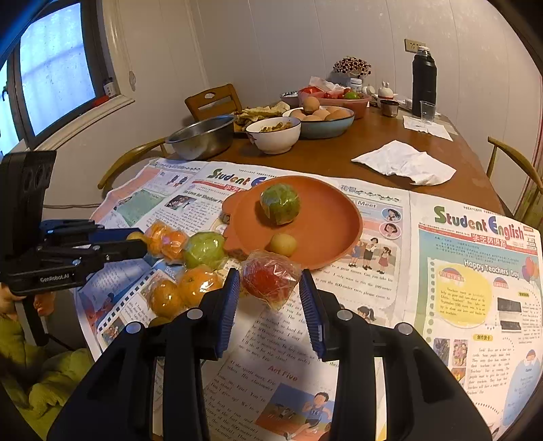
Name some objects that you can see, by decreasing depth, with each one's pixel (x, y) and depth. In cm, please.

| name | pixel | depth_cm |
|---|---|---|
| wooden chair | [194, 103] | 99.2 |
| wooden chair | [131, 157] | 88.4 |
| white crumpled paper | [325, 85] | 61.7 |
| blue bowl | [310, 130] | 42.1 |
| stainless steel basin | [206, 138] | 41.0 |
| white bowl | [281, 141] | 37.5 |
| white crumpled paper | [396, 157] | 33.4 |
| orange plate | [328, 225] | 22.9 |
| green plastic-wrapped fruit | [280, 203] | 22.3 |
| orange plastic-wrapped fruit | [173, 242] | 20.6 |
| green plastic-wrapped fruit | [205, 248] | 19.3 |
| orange plastic-wrapped fruit | [196, 282] | 16.4 |
| orange plastic-wrapped fruit | [165, 300] | 15.9 |

